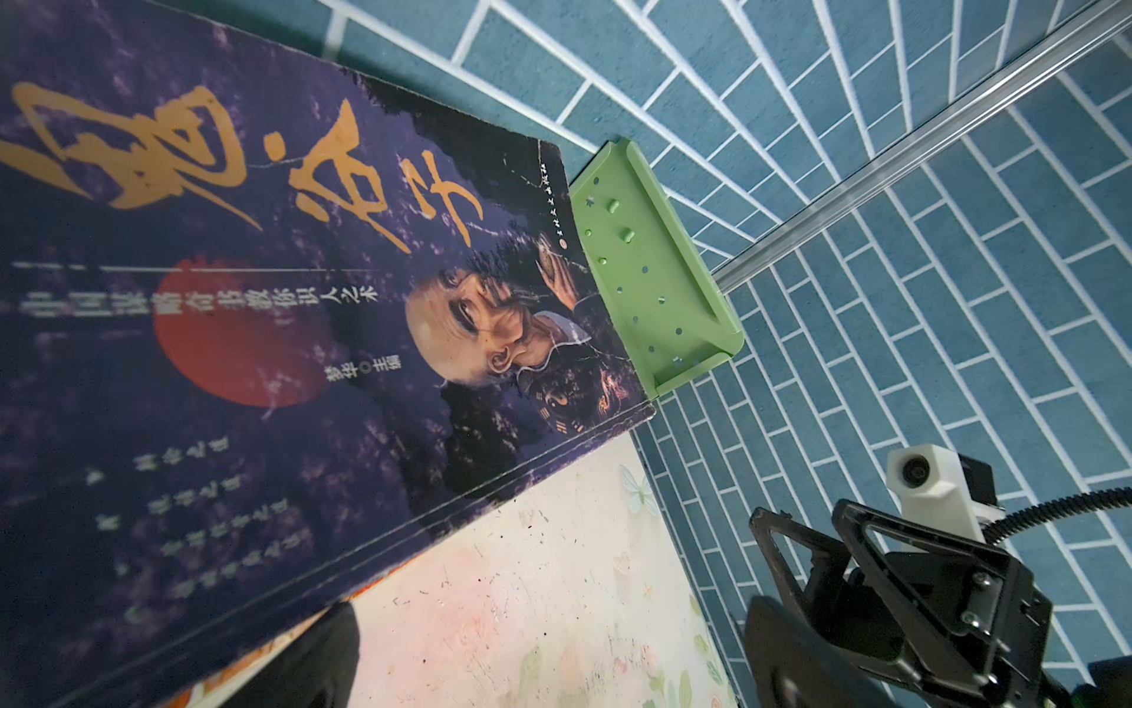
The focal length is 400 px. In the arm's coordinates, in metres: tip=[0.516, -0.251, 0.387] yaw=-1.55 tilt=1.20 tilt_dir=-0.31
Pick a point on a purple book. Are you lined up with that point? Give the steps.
Purple book: pixel (245, 318)
Going straight down, the gripper lands at: (489, 616)
Gap right in the picture ≈ -0.081 m
Gap up in the picture ≈ 0.056 m
Picture right, in the arm's axes = (cos(yaw), sin(yaw)) = (cos(-1.55), sin(-1.55)) = (0.021, -1.000)
Picture up, in the arm's axes = (-sin(yaw), cos(yaw)) = (1.000, 0.021)
Move = gap right × picture right + gap up × picture up = -0.081 × (0.021, -1.000) + 0.056 × (1.000, 0.021) = (0.054, 0.082) m
Target = tip + move = (0.516, -0.251) + (0.054, 0.082) = (0.570, -0.169) m
Distance to move = √(0.054² + 0.082²) = 0.098 m
Lined up (within 0.02 m)? 0.098 ≥ 0.02, so no
